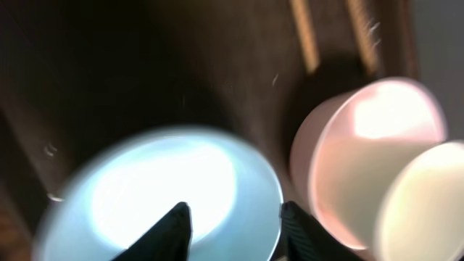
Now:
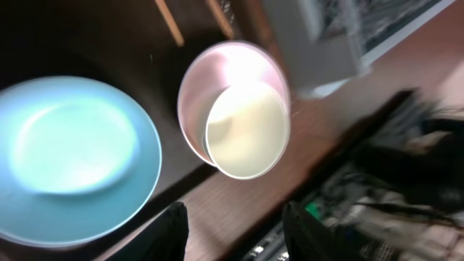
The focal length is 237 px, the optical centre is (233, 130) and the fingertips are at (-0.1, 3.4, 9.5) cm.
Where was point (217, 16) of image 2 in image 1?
[358, 39]
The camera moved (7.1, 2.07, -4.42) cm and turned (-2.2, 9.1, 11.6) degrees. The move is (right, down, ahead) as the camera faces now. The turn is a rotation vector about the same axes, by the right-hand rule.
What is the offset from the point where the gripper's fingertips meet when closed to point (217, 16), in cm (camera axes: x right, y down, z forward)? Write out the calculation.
Same point in image 1: (358, 39)
Lens distortion: small
Corrected for the turn = (358, 39) rotated by (2.2, -9.1, -11.6) degrees = (295, 16)
Parallax in x = 295 − 217 = 78 px
Pixels from centre = 295 − 233 = 62 px
Depth = (focal length × move right − pixels from centre × move ahead) / parallax = (237 × 7.1 − 62 × (-4.42)) / 78 = (1682.7 − (-274.04)) / 78 = 1956.74 / 78 = 25.1 cm
Right of the camera ≈ -1.8 cm
Down from the camera ≈ -12.2 cm
Offset = (right, down, depth) − fingertips = (-1.8, -12.2, 25.1) − (-0.1, 3.4, 9.5) = (-1.7, -15.6, 15.6) cm
If I closed now, would that point be between the fingertips? no
